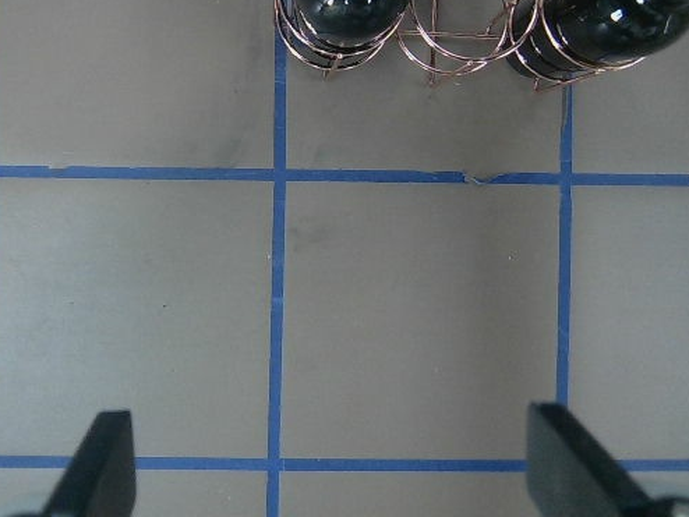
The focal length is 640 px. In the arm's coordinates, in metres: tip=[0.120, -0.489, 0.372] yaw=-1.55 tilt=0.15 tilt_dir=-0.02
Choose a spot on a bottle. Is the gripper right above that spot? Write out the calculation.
Bottle: at (626, 2)
Going straight down, the gripper lands at: (292, 279)
Gap right in the picture: about 0.185 m
Gap up in the picture: about 0.167 m
Picture right, in the arm's axes = (cos(yaw), sin(yaw)) = (cos(-1.55), sin(-1.55)) = (0.021, -1.000)
Picture up, in the arm's axes = (-sin(yaw), cos(yaw)) = (1.000, 0.021)
Move = gap right * picture right + gap up * picture up = 0.185 * (0.021, -1.000) + 0.167 * (1.000, 0.021) = (0.171, -0.181) m
Goal = tip + move = (0.120, -0.489) + (0.171, -0.181) = (0.291, -0.670) m
Length of the move = sqrt(0.171^2 + (-0.181)^2) = 0.249 m
Lined up (within 0.02 m)? 0.249 >= 0.02, so no
